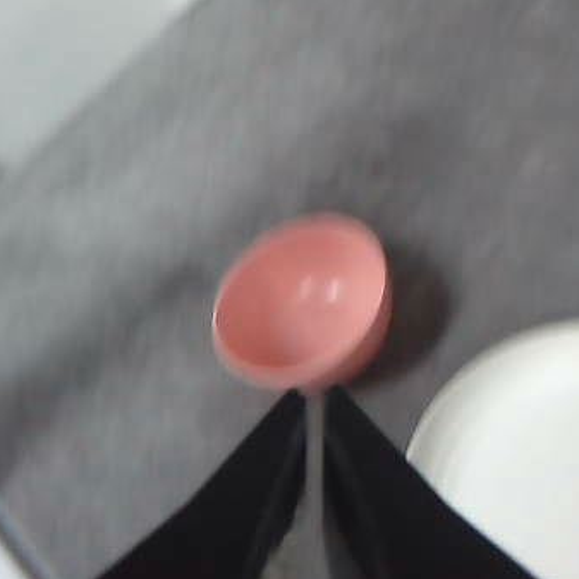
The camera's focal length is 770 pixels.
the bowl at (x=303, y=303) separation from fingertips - 41.4 cm
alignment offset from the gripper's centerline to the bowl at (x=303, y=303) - 0.5 cm to the left, 17.1 cm down
